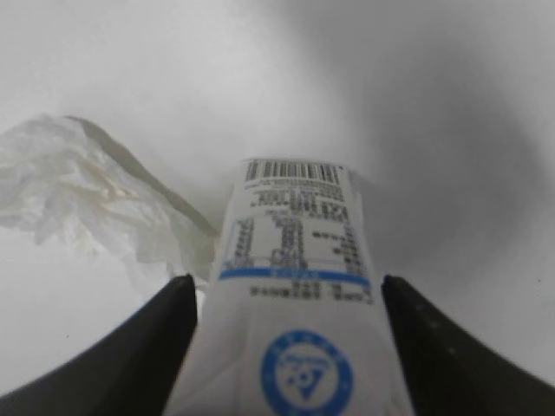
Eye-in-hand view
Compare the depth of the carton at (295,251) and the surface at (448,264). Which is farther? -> surface at (448,264)
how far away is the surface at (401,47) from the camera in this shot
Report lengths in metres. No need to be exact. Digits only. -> 0.14
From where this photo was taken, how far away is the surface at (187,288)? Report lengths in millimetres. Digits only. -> 110
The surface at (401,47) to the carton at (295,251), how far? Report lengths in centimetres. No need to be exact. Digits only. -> 8
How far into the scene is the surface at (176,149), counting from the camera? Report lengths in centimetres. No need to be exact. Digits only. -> 16
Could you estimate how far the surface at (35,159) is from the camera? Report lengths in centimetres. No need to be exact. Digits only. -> 14
